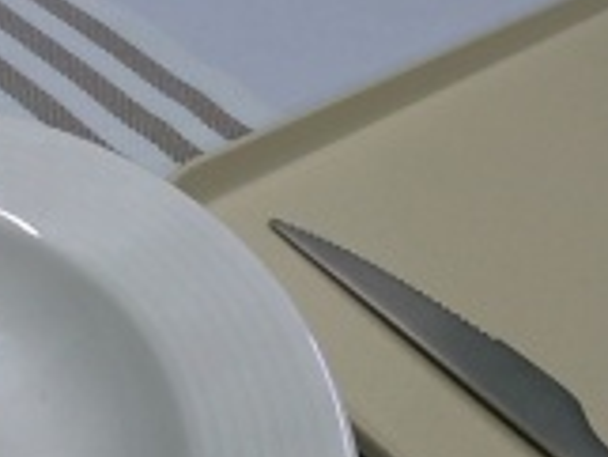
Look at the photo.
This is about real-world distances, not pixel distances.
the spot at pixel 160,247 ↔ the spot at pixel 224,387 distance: 1.6 inches
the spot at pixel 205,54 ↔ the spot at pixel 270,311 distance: 6.8 inches
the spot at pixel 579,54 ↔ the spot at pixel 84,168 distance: 10.1 inches
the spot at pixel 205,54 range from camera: 12.6 inches
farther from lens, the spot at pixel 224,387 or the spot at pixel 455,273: The spot at pixel 455,273
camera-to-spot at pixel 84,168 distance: 7.9 inches
